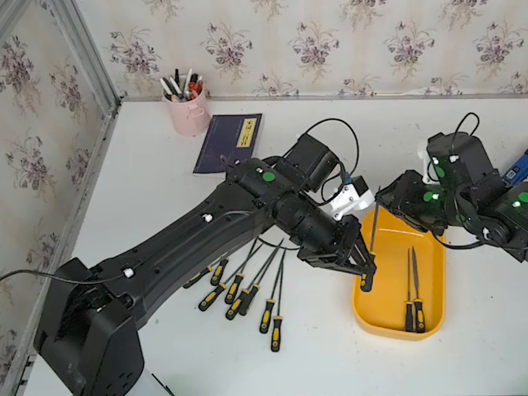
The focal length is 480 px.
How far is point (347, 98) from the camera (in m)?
1.267
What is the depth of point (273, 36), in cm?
113.8
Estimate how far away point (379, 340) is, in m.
0.848
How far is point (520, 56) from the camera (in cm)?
119.2
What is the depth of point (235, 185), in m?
0.561
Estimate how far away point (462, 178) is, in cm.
59.1
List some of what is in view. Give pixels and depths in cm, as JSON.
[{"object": "dark purple notebook", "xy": [243, 128], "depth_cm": 114.4}, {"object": "pink pen cup", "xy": [187, 98], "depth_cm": 105.6}]
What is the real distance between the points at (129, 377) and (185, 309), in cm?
43.3
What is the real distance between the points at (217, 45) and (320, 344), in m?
0.712
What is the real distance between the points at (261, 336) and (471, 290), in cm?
39.7
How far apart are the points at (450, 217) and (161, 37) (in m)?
0.807
